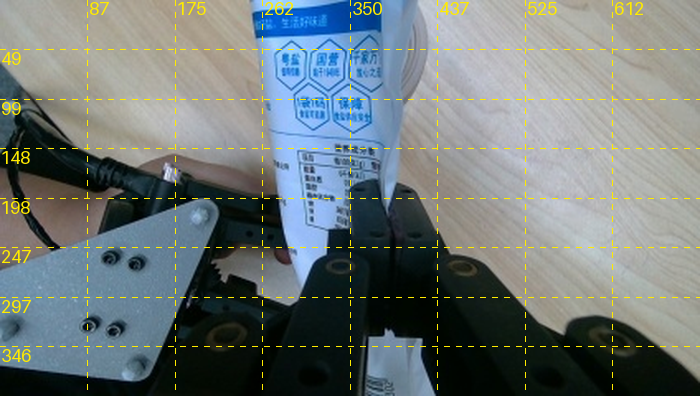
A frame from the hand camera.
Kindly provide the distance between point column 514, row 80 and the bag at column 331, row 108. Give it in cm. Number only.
21
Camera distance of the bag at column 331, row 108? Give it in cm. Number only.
11
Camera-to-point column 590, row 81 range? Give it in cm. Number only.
26
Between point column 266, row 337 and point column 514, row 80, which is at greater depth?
point column 514, row 80
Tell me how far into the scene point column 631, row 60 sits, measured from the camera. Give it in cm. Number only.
26
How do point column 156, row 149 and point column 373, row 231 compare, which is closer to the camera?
point column 373, row 231
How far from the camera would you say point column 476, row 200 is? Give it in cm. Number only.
27
